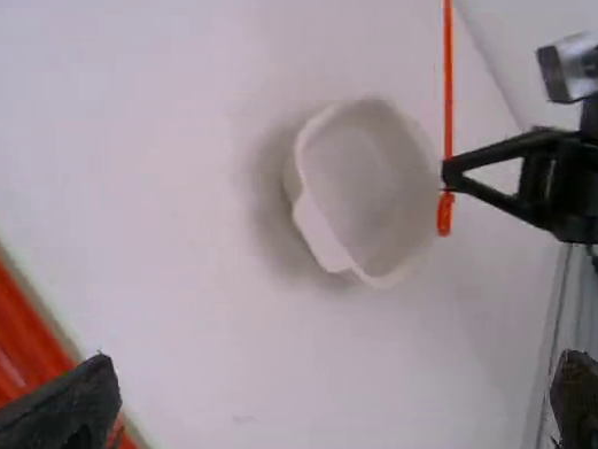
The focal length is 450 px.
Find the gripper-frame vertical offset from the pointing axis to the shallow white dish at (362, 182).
down: 0.089 m

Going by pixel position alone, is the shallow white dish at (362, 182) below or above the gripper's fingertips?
above

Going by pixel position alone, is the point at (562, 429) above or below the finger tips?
below

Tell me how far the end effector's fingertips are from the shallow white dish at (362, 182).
0.343 m

